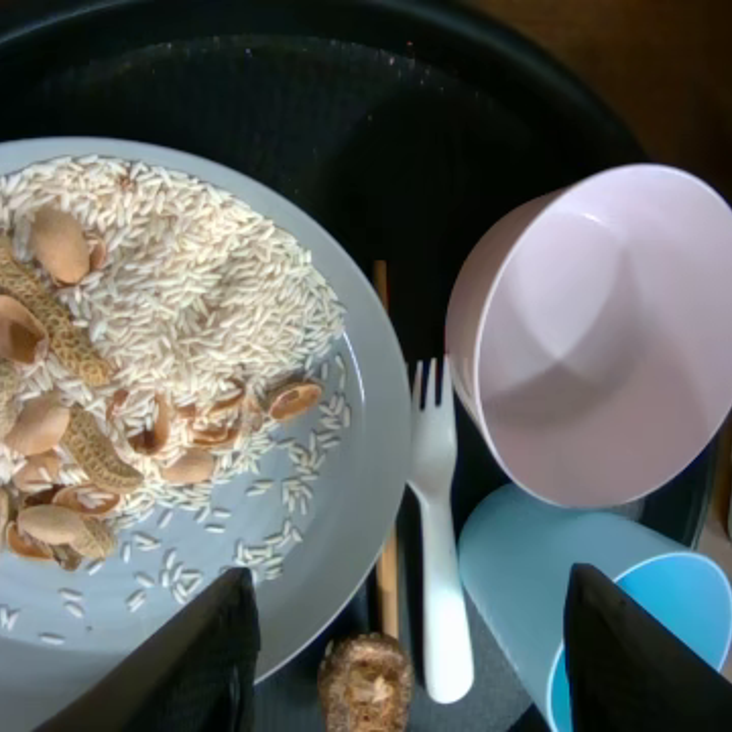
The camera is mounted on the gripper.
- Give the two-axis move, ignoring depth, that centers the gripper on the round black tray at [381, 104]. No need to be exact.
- 0.01 m to the left, then 0.05 m up
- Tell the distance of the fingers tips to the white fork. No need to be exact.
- 0.21 m
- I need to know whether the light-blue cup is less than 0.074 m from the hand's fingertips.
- no
